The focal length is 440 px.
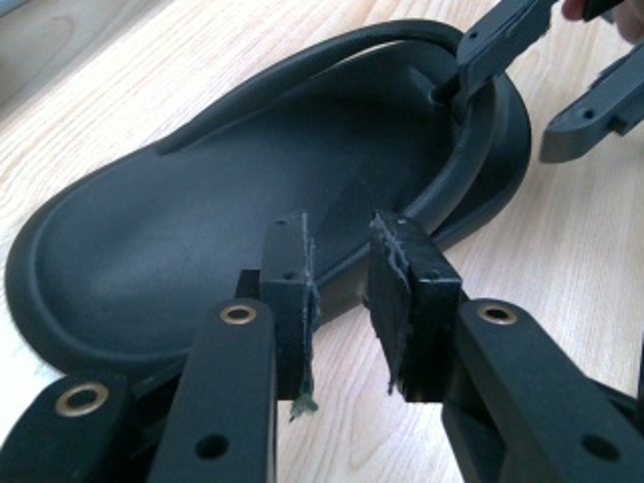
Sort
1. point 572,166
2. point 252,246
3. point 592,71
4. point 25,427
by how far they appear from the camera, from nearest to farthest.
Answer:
point 25,427 < point 252,246 < point 572,166 < point 592,71

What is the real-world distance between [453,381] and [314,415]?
107mm

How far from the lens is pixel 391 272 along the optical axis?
8.6 centimetres

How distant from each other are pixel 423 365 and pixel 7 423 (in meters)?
0.137

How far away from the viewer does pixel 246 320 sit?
0.070 meters

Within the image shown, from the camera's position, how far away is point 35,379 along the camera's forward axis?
0.464ft

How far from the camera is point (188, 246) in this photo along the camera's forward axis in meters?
0.171

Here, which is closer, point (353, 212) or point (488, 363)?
point (488, 363)

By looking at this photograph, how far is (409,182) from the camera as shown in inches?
7.88

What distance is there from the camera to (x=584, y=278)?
260mm

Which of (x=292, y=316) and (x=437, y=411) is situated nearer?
(x=292, y=316)

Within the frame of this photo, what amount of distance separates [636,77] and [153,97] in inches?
7.51

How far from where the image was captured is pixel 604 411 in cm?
5.5

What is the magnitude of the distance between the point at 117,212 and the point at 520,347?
0.151 m

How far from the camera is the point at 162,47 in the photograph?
21.9 centimetres

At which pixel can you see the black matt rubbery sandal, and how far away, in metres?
(202, 212), 0.179 metres

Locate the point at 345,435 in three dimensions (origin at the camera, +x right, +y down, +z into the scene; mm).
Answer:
(9, 77, 173)

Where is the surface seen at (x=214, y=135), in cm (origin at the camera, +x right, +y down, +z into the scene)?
(-5.0, -4.9, 19.8)
